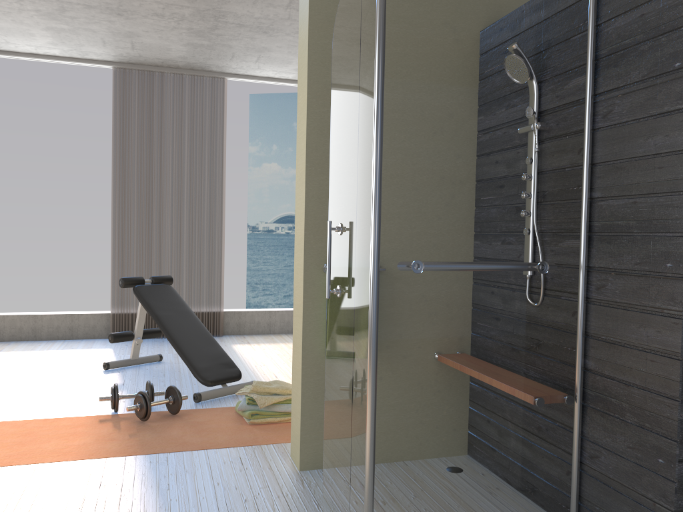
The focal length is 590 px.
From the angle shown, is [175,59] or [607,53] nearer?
[607,53]

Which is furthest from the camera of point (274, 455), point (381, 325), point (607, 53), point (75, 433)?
point (75, 433)

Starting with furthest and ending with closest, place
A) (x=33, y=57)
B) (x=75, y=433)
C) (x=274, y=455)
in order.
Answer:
(x=33, y=57), (x=75, y=433), (x=274, y=455)

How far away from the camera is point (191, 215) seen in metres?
6.15

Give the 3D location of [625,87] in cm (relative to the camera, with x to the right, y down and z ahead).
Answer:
(97, -58, 203)

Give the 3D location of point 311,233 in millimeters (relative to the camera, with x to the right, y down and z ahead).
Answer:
(-141, -104, 2740)

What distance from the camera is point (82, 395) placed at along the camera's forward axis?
13.0ft

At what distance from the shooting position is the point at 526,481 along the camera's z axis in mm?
2141

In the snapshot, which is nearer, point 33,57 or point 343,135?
point 343,135

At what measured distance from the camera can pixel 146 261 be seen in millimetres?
6032

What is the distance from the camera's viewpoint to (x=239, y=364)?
197 inches

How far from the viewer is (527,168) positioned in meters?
2.09

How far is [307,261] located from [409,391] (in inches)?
37.3

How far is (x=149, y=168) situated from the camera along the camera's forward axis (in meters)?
6.00

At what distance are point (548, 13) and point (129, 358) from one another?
4.35 metres

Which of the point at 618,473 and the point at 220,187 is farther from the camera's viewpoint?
the point at 220,187

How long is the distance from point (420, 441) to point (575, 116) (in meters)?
1.28

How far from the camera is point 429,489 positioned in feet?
6.65

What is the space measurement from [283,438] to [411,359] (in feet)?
4.87

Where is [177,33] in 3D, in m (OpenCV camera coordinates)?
(-1.38, -1.86, 4.95)

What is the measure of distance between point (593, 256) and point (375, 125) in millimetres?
949

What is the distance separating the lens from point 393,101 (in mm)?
1930

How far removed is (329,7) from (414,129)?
1.10 m
